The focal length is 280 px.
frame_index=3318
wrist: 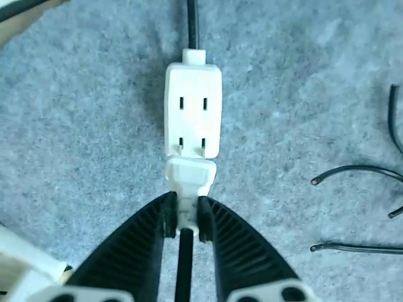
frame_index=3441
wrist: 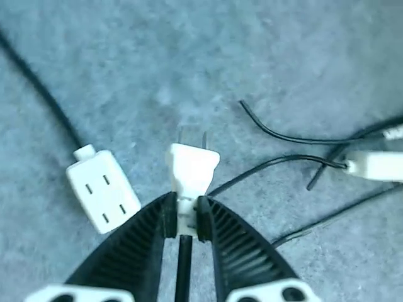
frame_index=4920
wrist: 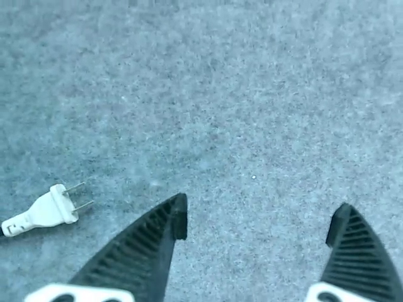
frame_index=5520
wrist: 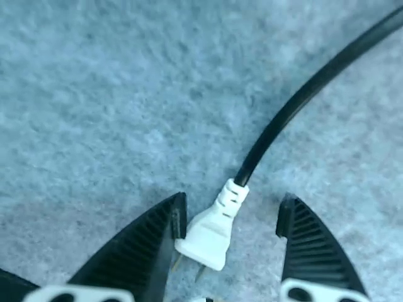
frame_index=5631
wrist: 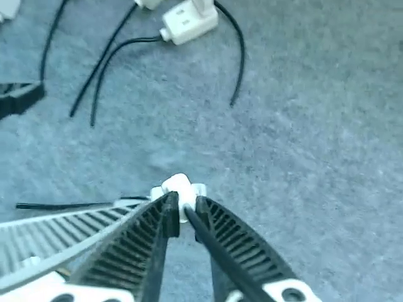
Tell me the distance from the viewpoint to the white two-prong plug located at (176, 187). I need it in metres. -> 0.144m
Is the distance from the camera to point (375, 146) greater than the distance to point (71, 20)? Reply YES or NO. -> NO
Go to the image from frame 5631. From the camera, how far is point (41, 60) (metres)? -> 0.301m
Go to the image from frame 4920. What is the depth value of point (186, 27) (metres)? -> 0.187m
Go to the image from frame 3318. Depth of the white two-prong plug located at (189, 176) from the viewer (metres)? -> 0.133m
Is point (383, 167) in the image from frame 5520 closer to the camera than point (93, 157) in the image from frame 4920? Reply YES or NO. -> YES
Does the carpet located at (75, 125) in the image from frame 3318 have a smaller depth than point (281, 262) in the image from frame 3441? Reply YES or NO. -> NO
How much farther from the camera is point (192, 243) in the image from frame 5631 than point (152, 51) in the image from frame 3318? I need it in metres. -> 0.119m
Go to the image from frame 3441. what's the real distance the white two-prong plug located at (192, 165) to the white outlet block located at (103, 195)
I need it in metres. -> 0.079m
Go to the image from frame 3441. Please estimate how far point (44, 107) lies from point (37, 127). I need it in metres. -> 0.014m
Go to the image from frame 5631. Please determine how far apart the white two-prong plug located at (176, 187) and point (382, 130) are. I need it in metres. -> 0.219m
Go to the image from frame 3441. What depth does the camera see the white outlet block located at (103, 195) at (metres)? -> 0.181m
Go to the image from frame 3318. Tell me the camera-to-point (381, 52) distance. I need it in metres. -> 0.158m
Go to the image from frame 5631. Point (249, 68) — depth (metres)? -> 0.282m
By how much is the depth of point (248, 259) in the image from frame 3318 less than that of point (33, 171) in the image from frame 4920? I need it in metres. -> 0.083m
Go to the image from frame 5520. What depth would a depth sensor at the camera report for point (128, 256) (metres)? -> 0.091m
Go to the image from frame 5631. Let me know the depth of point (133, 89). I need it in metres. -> 0.289m
